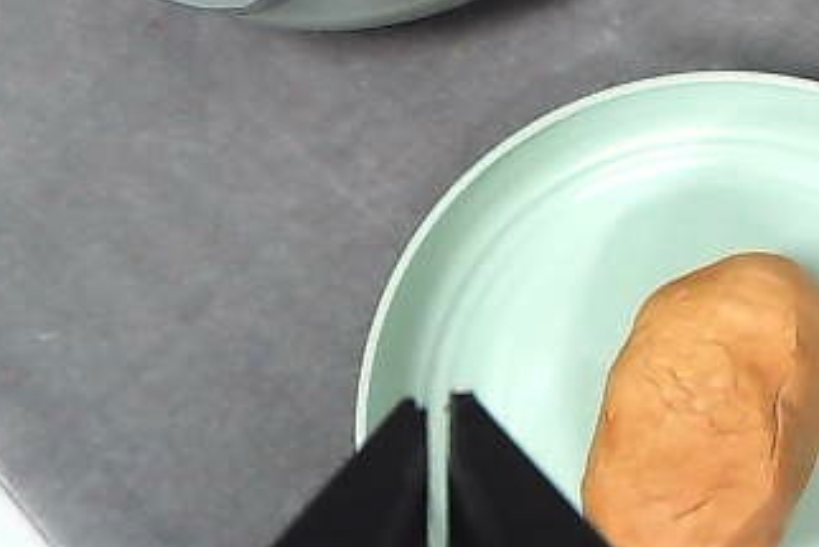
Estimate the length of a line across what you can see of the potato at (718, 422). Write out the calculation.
Actual size: about 5.5 cm
Edge pixels: (609, 370), (815, 468)
Size in pixels = sqrt((815 - 609)^2 + (468 - 370)^2) = 228 px
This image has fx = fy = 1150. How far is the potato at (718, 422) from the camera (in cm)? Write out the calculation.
Depth = focal length * actual size / size in pixels = 1150 * 5.5 / 228 = 27.7 cm
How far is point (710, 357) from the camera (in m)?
0.281
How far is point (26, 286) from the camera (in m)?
0.401
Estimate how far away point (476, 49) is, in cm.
39.1
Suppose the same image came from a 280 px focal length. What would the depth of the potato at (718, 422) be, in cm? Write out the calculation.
Depth = focal length * actual size / size in pixels = 280 * 5.5 / 228 = 6.8 cm
